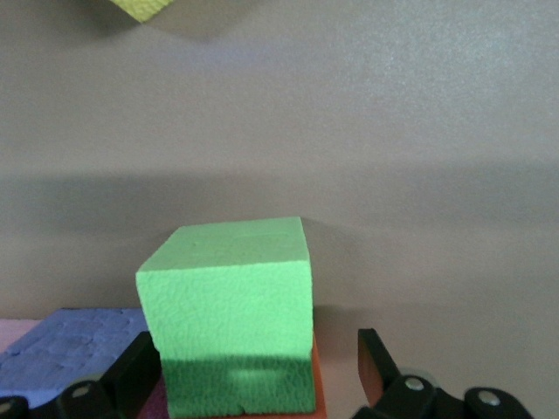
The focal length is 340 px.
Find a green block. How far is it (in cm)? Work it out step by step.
Position in the image: (225, 287)
Endpoints: (147, 321), (311, 314)
Size in the image = √((311 - 147)² + (321 - 314)²) = 164 px
Actual size ≈ 5.8 cm
Distance from the camera = focal length × actual size / size in the image = 340 × 5.8 / 164 = 12.0 cm
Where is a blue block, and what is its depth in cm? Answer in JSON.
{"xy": [74, 344], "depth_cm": 14.8}
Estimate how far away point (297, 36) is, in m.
0.148
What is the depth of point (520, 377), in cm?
18.7
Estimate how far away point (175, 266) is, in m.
0.117
